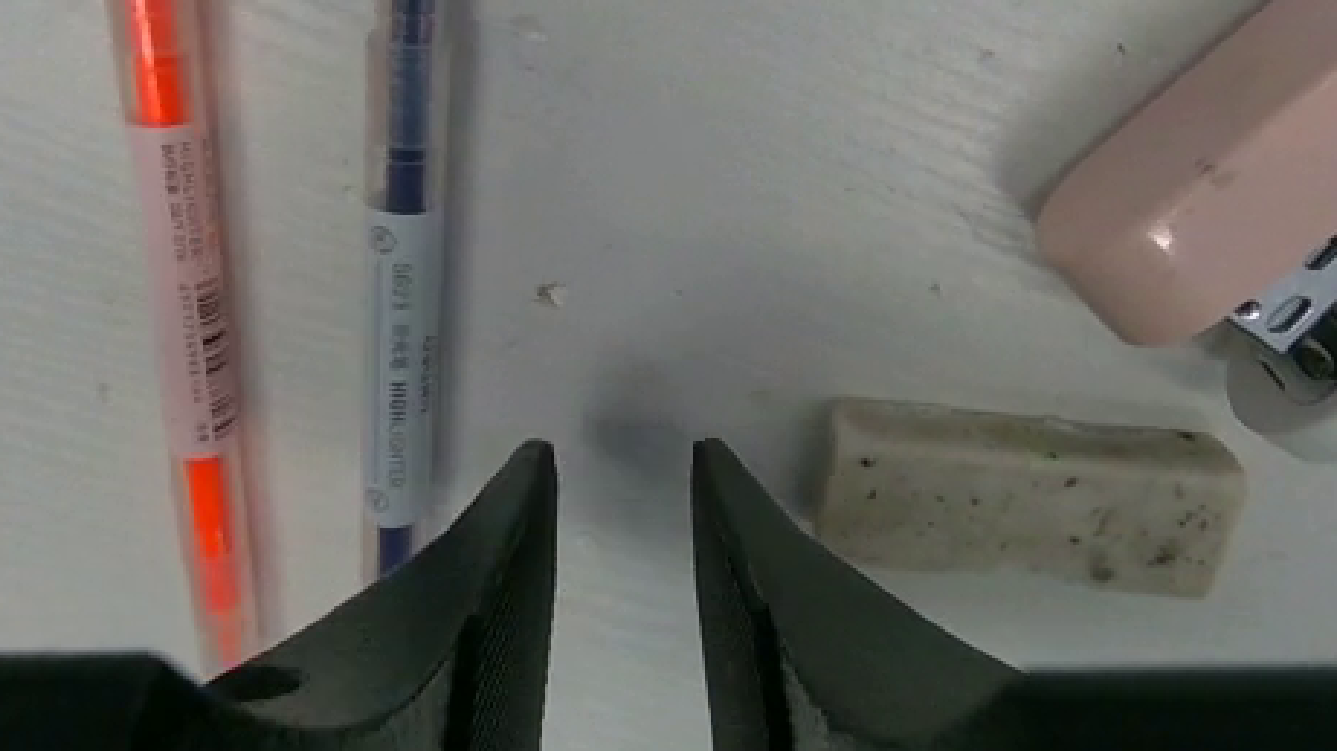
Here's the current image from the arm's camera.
Query: The small tan eraser seen at (932, 491) is how far from the pink stapler seen at (1323, 189)? In centimetres, please.
Result: 6.0
Query: In terms of depth, which comes first from the camera: the pink stapler seen at (1323, 189) or the small tan eraser seen at (932, 491)?
Result: pink stapler
Query: how long is the small tan eraser seen at (932, 491) actually, not in the image
In centimetres, please.
Result: 5.4
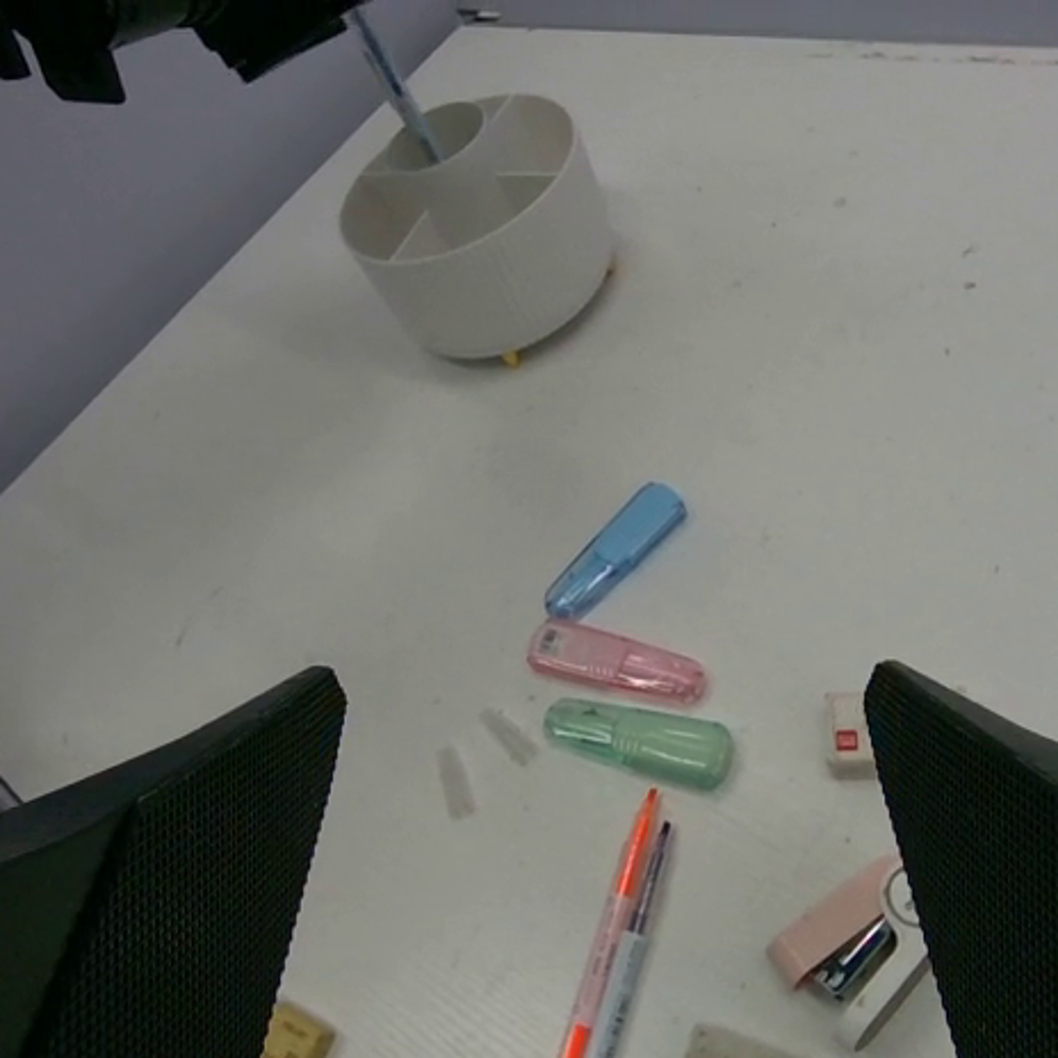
Query: The small tan eraser seen at (297, 1043) is how far from the green pen seen at (650, 742)? In centimetres, please.
Result: 18.5
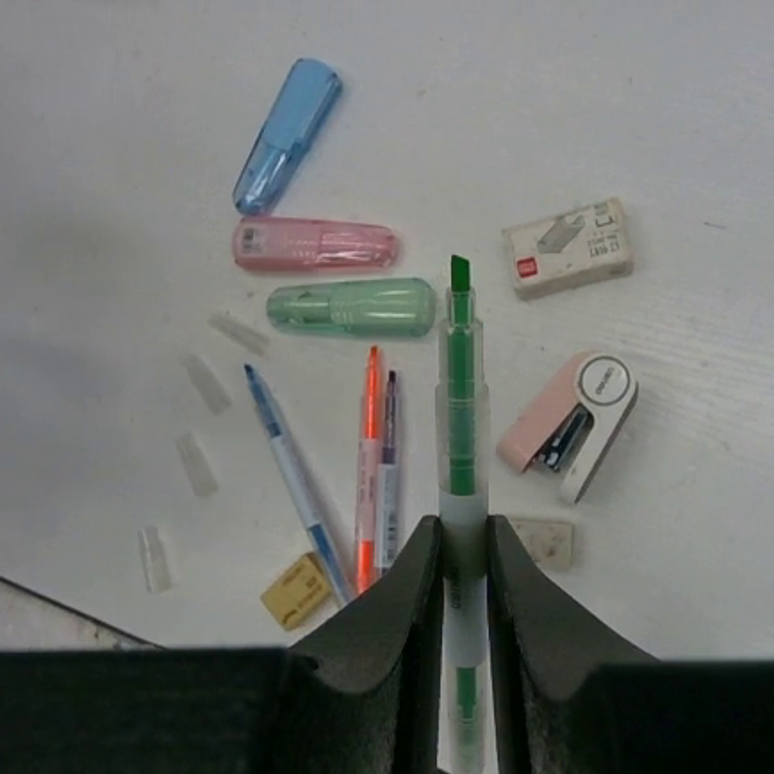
Query: The blue pen seen at (309, 93) is how far from the red pen seen at (373, 389)? In centimetres, please.
Result: 15.4
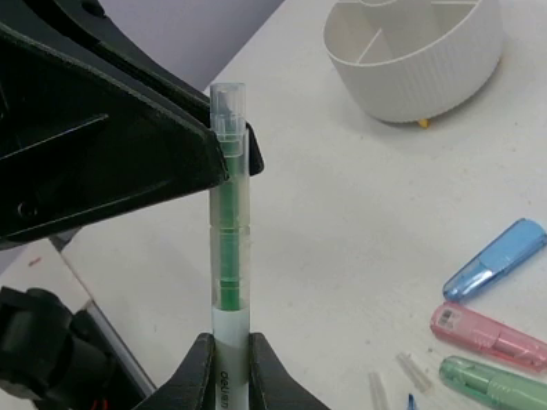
Query: The blue clip seen at (525, 235) is how far from the green pen seen at (540, 406)? In centimetres, please.
Result: 12.8
